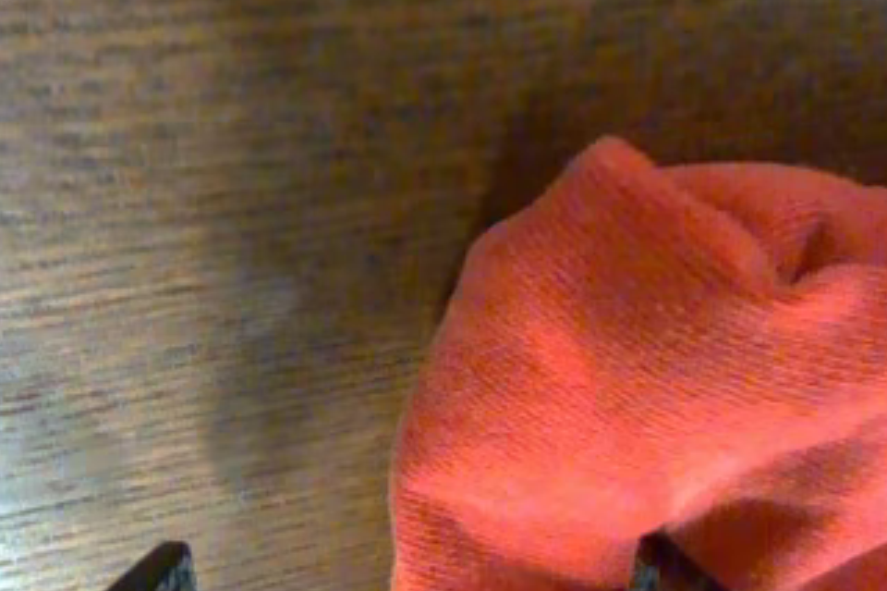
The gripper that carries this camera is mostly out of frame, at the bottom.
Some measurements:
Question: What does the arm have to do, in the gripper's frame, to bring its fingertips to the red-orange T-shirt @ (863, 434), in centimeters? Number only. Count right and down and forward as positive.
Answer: 4.7, -1.5, 0.7

